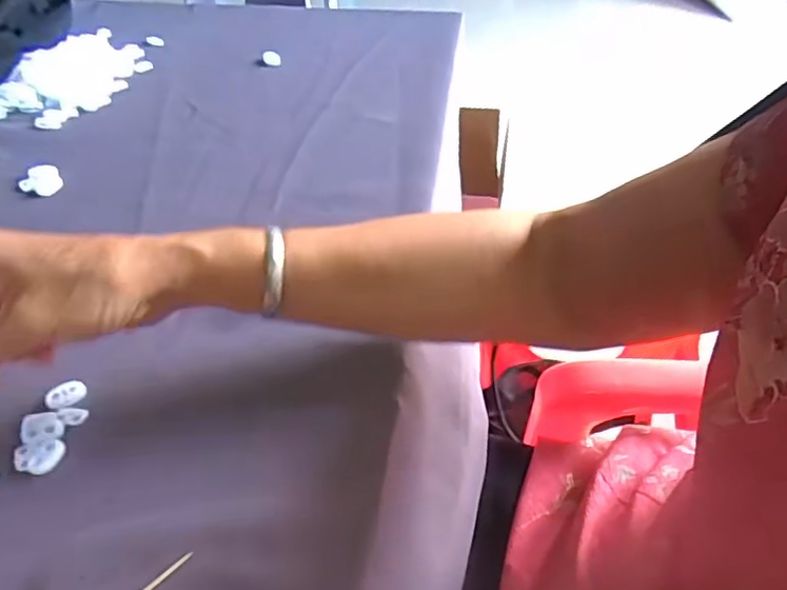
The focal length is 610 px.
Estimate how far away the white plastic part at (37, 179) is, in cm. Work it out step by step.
Opposite edges: (16, 185), (64, 185)
Real size ≈ 4.2 cm
Size in pixels = 64 - 16 = 48 px
Depth = focal length · real size / size in pixels = 610 · 4.2 / 48 = 53.4 cm
